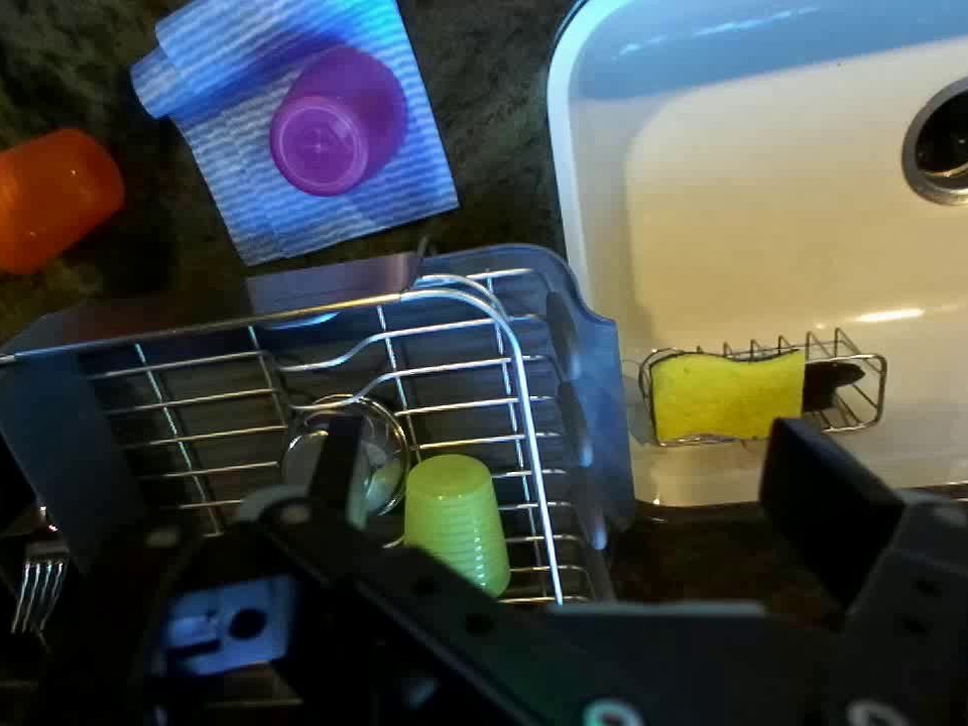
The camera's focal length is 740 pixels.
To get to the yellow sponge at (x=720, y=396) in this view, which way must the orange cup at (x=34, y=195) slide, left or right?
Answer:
Right.
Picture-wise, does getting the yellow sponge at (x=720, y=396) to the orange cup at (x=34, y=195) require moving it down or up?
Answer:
Up.
